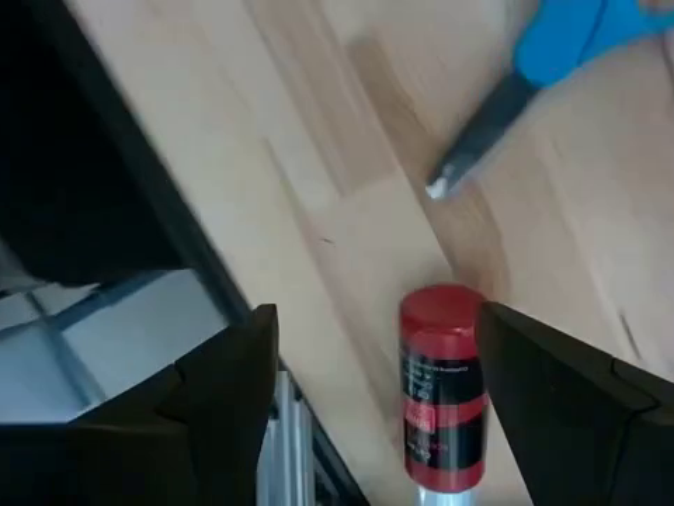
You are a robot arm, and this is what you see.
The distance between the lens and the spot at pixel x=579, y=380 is 7cm.
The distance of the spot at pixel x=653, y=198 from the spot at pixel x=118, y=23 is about 21cm.
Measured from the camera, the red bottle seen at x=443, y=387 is 16cm away.
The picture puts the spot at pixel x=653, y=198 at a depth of 14cm.
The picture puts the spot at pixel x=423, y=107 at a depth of 16cm.
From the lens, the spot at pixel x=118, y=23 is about 19cm away.
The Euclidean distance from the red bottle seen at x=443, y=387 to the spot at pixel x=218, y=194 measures 13cm.
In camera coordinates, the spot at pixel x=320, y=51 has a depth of 16cm.
